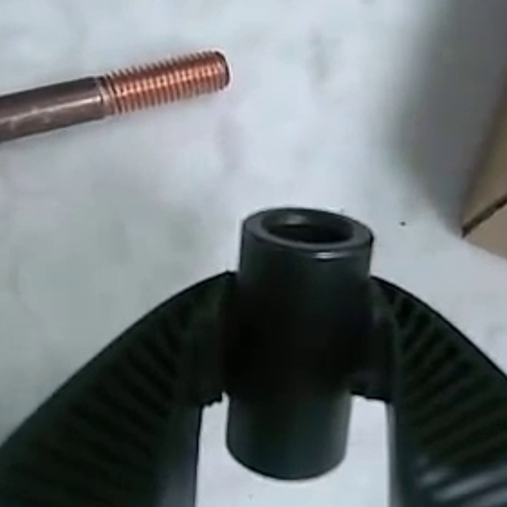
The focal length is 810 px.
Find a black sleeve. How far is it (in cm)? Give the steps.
Position in the image: (300, 341)
Edge pixels: (302, 479), (312, 210)
Size in pixels = √((312 - 302)² + (479 - 210)²) = 269 px
True size ≈ 4.2 cm
Distance = focal length × true size / size in pixels = 810 × 4.2 / 269 = 12.6 cm
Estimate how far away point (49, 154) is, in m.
0.186
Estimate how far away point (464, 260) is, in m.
0.190
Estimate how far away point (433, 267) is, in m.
0.189
